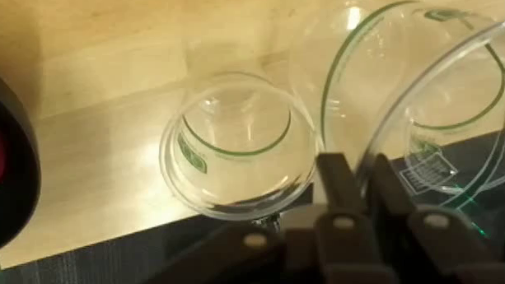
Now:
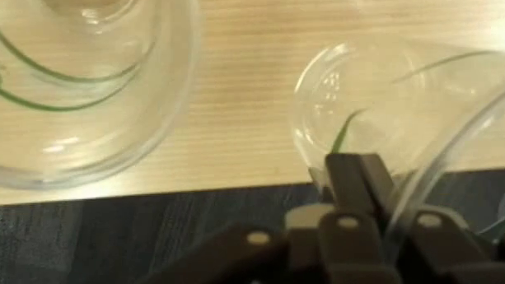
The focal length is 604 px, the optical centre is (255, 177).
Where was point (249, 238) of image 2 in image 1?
on the gripper
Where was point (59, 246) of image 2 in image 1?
hidden
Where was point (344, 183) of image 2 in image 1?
on the gripper
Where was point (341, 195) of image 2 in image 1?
on the gripper
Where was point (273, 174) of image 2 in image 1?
hidden
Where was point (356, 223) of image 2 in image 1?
on the gripper
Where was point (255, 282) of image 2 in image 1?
on the gripper
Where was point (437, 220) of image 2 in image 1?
on the gripper
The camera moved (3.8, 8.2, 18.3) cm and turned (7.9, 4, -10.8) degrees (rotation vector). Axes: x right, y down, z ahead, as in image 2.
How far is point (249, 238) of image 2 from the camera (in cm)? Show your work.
In image 1: it moves with the camera, so can't triangulate
Depth by eye ~ 12.0 cm
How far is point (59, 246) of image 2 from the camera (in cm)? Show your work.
In image 1: hidden, so can't triangulate
Depth by eye ~ 125.4 cm
